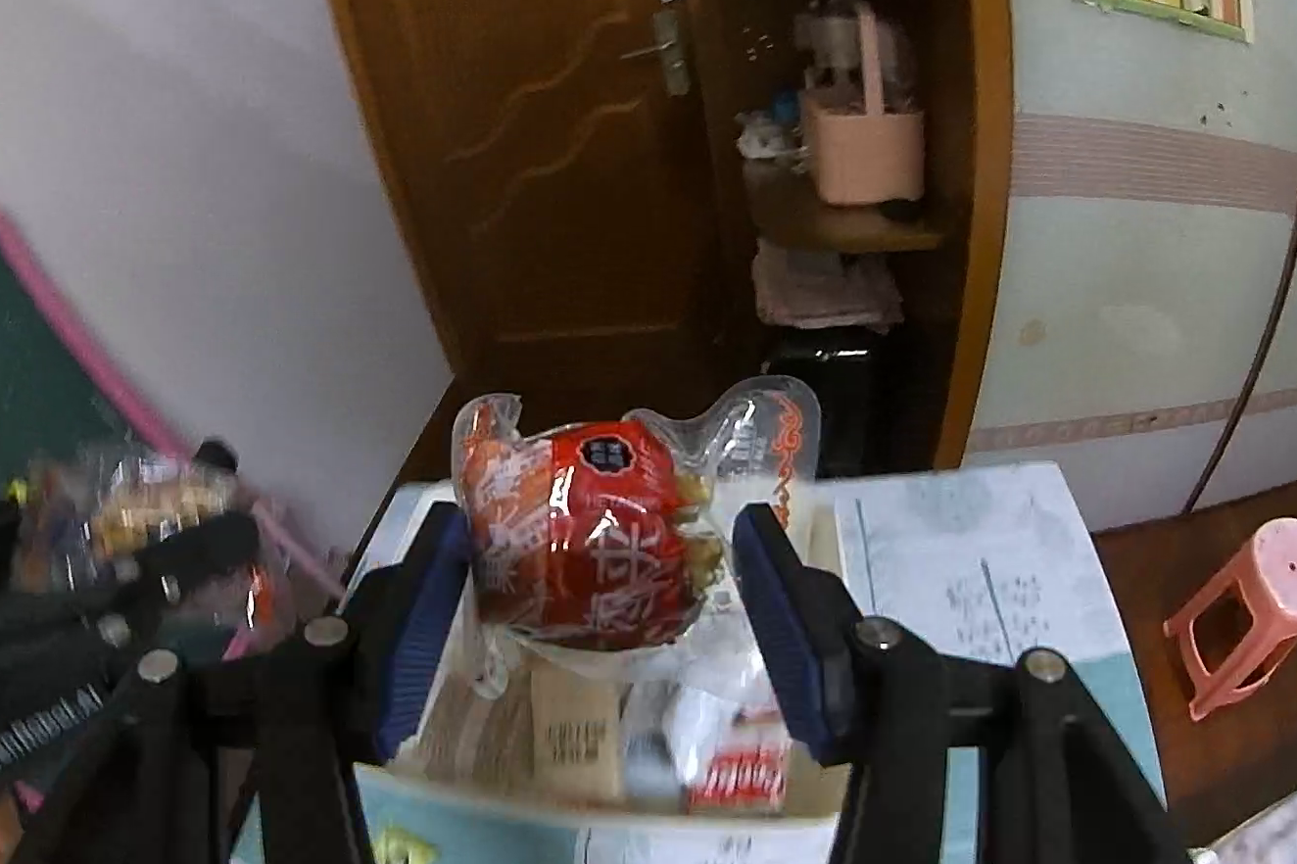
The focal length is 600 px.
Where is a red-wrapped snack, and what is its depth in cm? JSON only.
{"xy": [585, 552], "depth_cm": 10.4}
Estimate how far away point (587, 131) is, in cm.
135.6
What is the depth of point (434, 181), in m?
1.502
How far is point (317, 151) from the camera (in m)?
1.233
